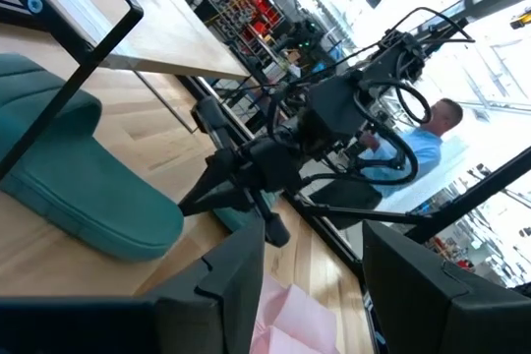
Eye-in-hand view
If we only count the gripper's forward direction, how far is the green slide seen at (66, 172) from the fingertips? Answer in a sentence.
The remaining forward travel before the fingers are even with the green slide seen at (66, 172) is 13.4 cm.
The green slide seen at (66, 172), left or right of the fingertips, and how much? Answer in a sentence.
The sideways correction needed to align the end effector with the green slide seen at (66, 172) is 18.4 cm to the left.
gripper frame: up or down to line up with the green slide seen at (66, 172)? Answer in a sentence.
For pointing at the green slide seen at (66, 172), the required vertical shift in the end effector's frame is down.
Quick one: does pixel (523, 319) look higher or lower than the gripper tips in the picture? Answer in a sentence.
Pixel (523, 319) is lower in the picture.
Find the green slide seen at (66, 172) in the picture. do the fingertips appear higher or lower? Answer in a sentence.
The fingertips are lower in the picture.
